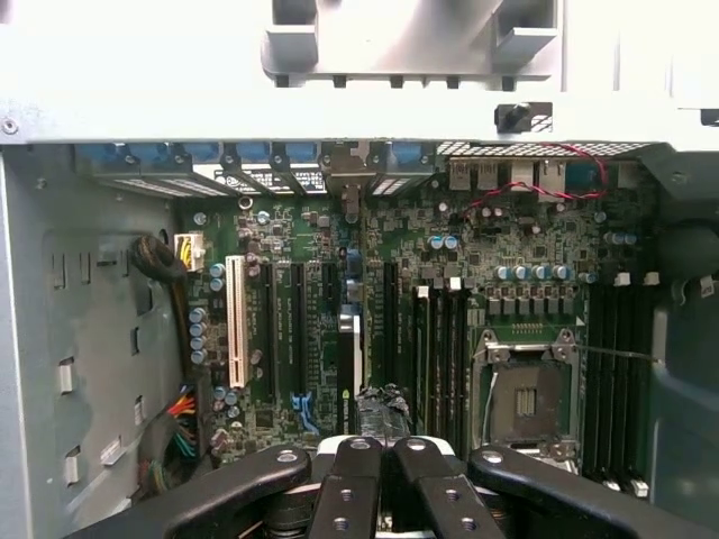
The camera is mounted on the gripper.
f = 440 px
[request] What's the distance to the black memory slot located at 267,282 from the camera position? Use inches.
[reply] 11
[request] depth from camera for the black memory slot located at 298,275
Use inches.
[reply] 12
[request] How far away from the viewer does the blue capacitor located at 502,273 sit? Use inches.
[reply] 12
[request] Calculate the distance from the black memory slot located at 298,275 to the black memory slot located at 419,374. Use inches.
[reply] 4
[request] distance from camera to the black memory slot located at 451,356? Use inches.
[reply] 12
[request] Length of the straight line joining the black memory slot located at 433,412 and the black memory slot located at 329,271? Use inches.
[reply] 5
